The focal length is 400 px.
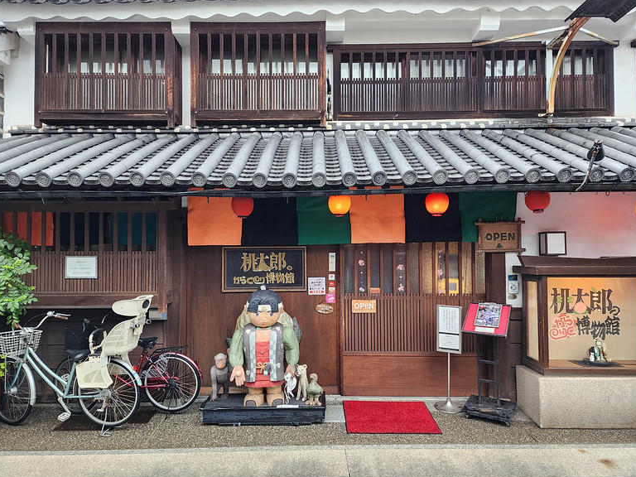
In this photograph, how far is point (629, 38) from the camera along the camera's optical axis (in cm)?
778

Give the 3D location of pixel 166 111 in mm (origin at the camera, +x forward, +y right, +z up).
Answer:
(7514, -2825, 2373)

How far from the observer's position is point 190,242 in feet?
23.3

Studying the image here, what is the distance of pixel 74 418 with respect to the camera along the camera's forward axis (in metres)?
6.61

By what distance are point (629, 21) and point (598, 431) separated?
282 inches

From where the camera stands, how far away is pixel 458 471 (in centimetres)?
504

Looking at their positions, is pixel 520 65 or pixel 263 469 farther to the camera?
pixel 520 65

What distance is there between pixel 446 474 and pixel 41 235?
7155 mm

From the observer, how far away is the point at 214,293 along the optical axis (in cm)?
776

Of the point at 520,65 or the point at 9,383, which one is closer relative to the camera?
the point at 9,383

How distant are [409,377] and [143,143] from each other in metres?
6.44

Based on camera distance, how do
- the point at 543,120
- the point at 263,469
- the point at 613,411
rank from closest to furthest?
the point at 263,469
the point at 613,411
the point at 543,120

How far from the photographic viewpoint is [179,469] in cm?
507

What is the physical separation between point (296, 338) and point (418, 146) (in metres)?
3.77

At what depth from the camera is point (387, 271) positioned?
7.72 m

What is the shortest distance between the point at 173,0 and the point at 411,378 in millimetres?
8064

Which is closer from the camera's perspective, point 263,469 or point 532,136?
point 263,469

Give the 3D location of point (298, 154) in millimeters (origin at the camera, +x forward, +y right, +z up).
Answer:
(6373, -309, 1326)

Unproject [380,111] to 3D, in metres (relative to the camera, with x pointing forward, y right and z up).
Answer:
(7.94, 1.22, 2.49)

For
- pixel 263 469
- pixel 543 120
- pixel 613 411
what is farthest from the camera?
pixel 543 120

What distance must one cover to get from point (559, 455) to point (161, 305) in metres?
6.24

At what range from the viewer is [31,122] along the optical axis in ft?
25.3

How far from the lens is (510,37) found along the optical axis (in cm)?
735
